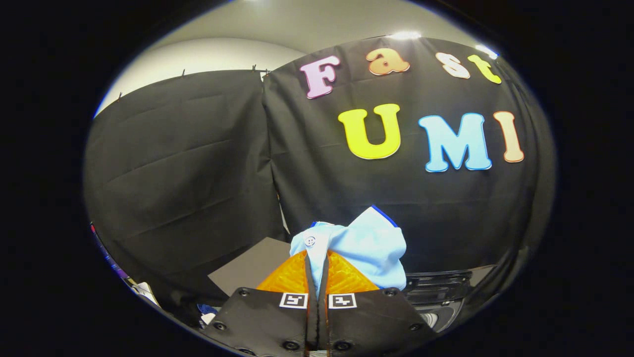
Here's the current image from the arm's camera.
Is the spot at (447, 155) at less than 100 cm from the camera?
yes

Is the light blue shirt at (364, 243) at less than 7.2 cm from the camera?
no

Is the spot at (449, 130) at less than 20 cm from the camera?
no

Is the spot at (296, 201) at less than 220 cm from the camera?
yes

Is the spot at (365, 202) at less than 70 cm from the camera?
no

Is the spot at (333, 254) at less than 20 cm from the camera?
yes

